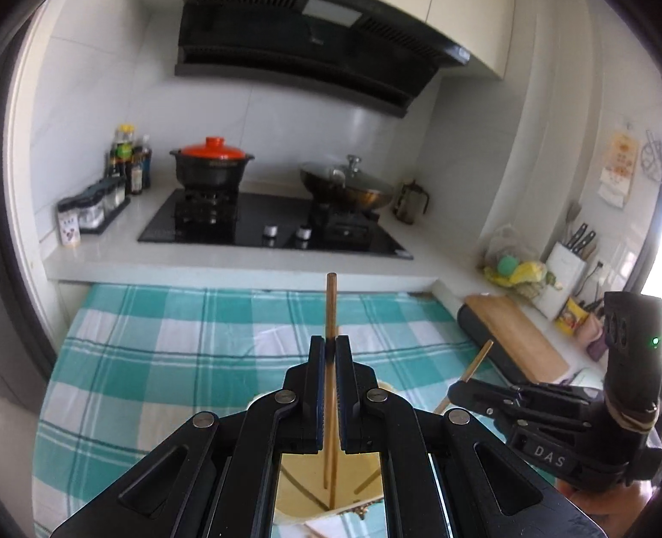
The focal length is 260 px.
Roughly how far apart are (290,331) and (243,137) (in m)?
0.772

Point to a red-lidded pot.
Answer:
(212, 165)

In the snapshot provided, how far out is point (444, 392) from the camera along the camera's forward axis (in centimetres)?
43.1

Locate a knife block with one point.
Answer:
(565, 258)

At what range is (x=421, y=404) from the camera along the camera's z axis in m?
0.398

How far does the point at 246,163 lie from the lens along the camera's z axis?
0.688 m

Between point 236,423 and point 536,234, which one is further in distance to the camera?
point 536,234

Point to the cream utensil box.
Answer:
(350, 488)

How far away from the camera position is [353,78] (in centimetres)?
76.2

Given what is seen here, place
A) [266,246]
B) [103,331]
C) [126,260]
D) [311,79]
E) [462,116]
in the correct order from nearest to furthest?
[103,331] < [126,260] < [266,246] < [311,79] < [462,116]

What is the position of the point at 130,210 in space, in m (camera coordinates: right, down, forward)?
(-0.597, -0.179, 0.608)

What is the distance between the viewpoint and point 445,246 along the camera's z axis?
972mm

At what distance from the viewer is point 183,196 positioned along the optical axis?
2.078 feet

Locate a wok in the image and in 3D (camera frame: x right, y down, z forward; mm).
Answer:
(350, 190), at (53, -211, 689)

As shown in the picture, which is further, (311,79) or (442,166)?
(442,166)

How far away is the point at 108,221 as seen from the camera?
1.694 ft

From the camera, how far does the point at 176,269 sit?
0.462 meters

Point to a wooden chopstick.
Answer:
(331, 301)

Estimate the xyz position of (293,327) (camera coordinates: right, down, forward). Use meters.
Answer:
(-0.071, 0.112, 0.492)

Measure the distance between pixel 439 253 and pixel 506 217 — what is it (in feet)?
1.009

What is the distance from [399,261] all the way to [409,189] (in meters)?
0.486

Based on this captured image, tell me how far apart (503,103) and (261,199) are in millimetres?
962
